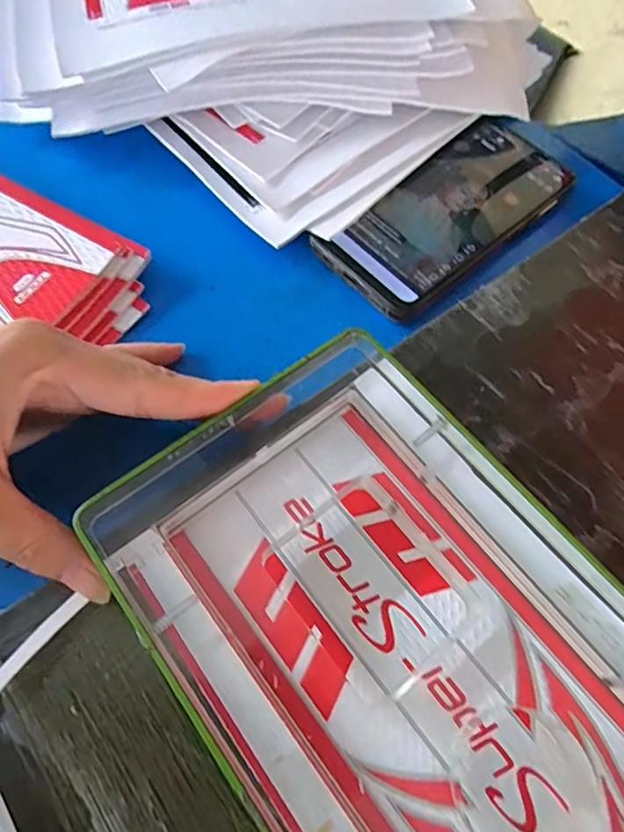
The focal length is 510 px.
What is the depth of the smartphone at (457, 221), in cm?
29.9
